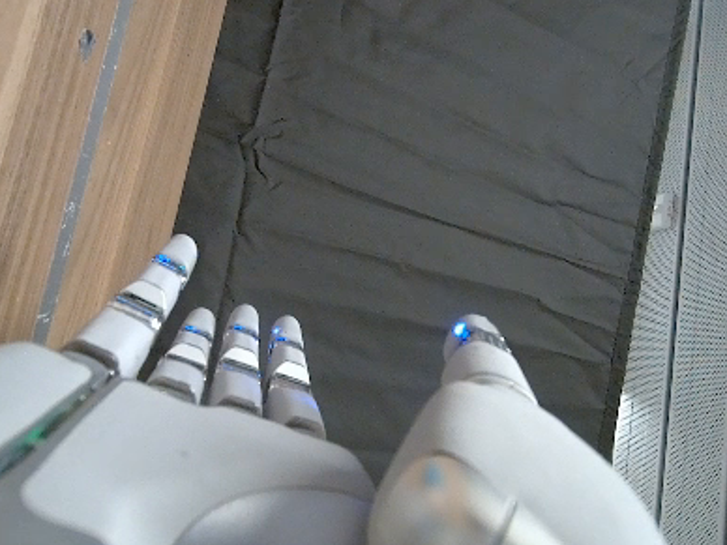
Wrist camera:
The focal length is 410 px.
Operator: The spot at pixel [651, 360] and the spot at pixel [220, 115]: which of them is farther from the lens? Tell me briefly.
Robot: The spot at pixel [651, 360], I'd say.
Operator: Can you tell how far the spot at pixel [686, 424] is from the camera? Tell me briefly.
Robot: 142.9 centimetres, roughly.
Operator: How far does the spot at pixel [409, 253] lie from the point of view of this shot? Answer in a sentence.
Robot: I'd say 71.8 centimetres.
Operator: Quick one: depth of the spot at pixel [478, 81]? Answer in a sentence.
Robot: The spot at pixel [478, 81] sits about 80.4 centimetres away.
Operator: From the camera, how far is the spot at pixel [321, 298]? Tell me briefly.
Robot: About 64.9 centimetres.
